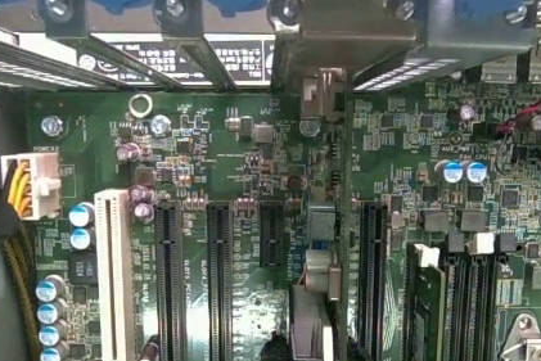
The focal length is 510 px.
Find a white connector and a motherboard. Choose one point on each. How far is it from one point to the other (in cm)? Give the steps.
White connector: at (43, 185), depth ≈ 18.1 cm
Motherboard: at (512, 262), depth ≈ 21.1 cm
Difference across the image ≈ 18.5 cm
Depth difference = 21.1 - 18.1 = 3.0 cm
Total distance = √(difference across the image² + depth difference²) = √(18.5² + 3.0²) = 18.7 cm
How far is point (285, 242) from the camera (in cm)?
20.6
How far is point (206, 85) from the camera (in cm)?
19.0
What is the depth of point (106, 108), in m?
0.196
